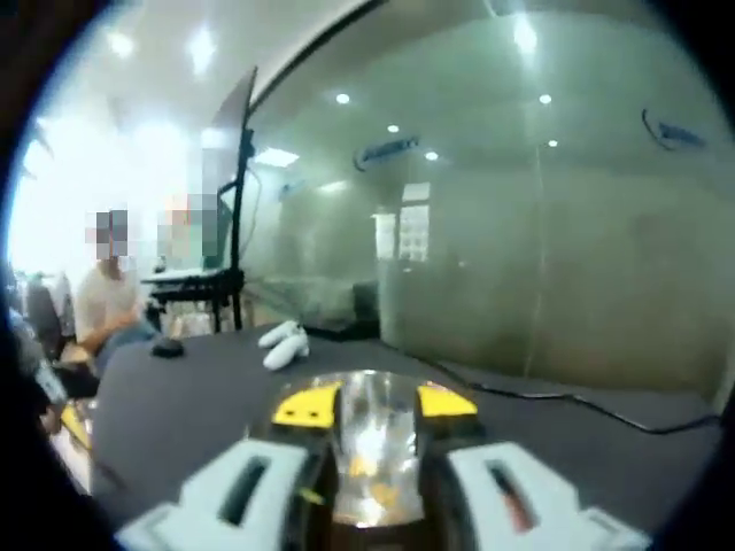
> Work out how far the spot at (260, 273) is from the camera's viewpoint.
Around 126.4 cm
> Work out how far the spot at (450, 418) is from the camera's viewpoint.
Around 7.6 cm
> Work out how far the spot at (546, 172) is from the camera's viewpoint.
Around 35.0 cm
